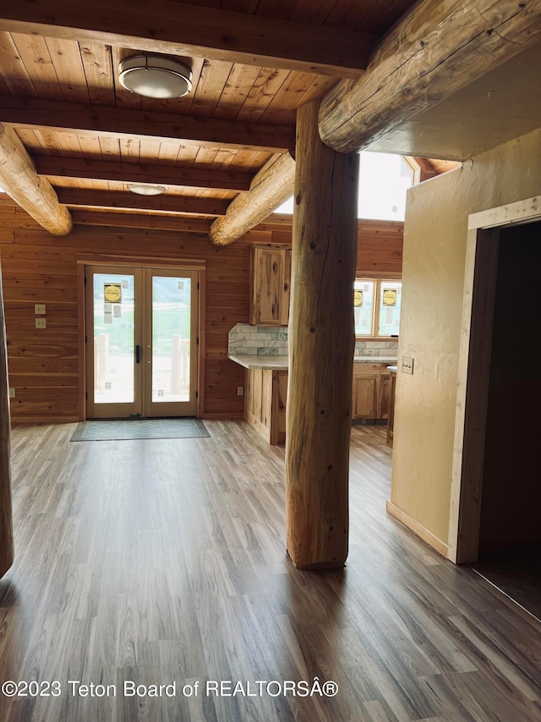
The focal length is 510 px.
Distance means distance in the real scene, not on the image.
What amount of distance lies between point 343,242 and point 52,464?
3612 millimetres

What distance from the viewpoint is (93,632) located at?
2.37 m

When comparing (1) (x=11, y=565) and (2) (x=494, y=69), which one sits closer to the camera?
(2) (x=494, y=69)

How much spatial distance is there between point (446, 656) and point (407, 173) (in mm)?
7095

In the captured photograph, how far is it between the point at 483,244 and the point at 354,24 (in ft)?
4.59

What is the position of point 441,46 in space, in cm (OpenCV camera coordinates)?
(56, -103, 169)

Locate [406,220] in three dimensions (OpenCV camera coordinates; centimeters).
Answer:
(97, -100, 368)

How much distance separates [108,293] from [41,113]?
13.2 ft

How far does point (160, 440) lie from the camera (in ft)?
19.4

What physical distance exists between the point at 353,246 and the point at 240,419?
4.68 metres

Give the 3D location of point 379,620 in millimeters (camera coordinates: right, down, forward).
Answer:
(535, 1274, 2527)

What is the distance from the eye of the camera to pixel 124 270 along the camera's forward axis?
22.4 feet

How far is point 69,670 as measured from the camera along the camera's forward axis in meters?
2.12

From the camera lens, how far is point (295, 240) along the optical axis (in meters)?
2.94

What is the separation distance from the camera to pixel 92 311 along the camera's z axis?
6.79 metres

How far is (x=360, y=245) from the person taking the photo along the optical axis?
298 inches

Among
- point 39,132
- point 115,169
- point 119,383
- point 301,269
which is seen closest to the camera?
point 301,269

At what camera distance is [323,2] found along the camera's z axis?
6.49ft

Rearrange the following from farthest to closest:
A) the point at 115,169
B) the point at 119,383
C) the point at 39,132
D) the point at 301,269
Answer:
the point at 119,383 → the point at 115,169 → the point at 39,132 → the point at 301,269

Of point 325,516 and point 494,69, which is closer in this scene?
point 494,69

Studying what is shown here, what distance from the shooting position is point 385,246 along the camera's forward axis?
7.61 m

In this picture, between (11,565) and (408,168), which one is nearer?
(11,565)

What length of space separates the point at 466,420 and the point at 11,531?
2.70 metres
